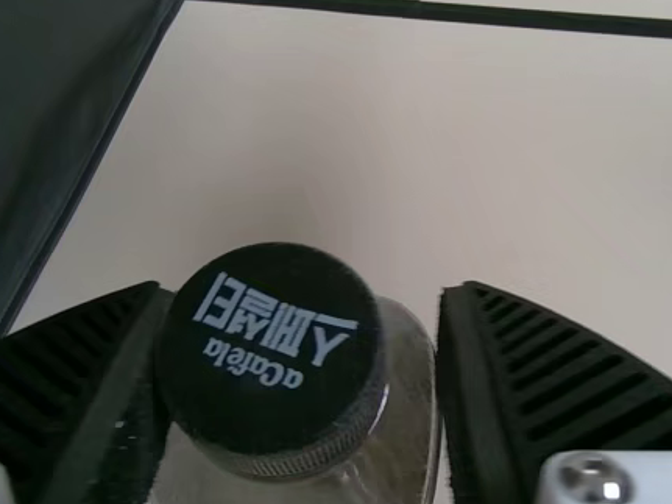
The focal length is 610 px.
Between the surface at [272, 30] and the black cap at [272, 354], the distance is 32 centimetres.
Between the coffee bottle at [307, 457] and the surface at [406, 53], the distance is 30 centimetres.
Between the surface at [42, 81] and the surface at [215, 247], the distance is 11 centimetres.
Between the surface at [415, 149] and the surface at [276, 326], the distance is 23 centimetres.
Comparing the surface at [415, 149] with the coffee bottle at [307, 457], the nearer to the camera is the coffee bottle at [307, 457].
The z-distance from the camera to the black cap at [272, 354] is 10 centimetres.
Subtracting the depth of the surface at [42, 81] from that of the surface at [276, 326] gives -19 centimetres.
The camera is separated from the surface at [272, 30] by 38 centimetres.
